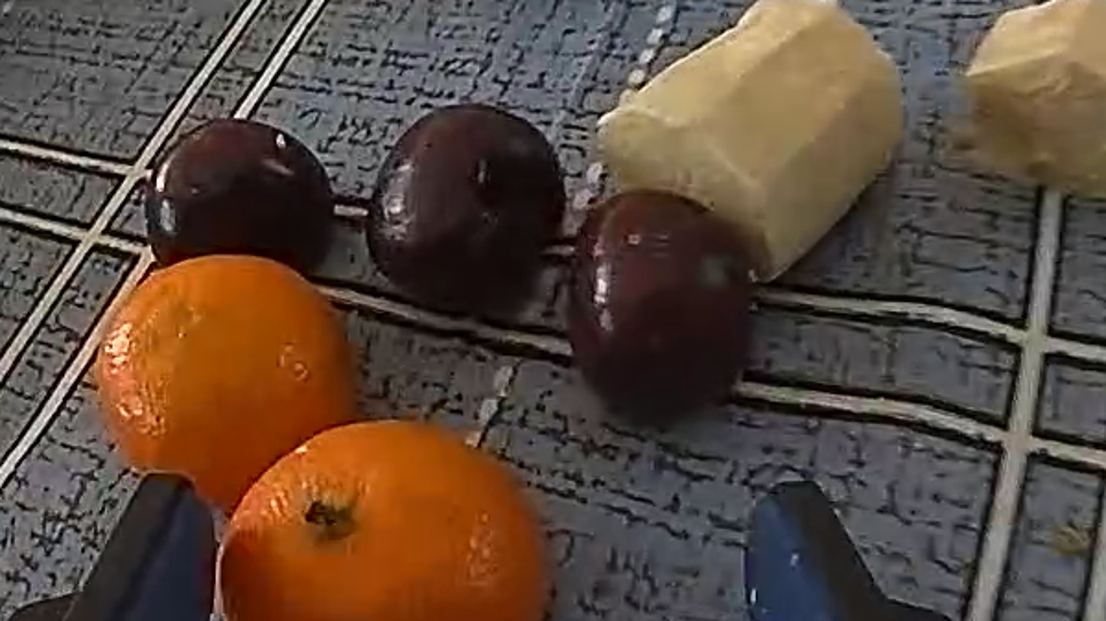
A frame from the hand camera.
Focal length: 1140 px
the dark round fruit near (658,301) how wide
about 2.3 cm
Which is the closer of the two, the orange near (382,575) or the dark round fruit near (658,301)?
the orange
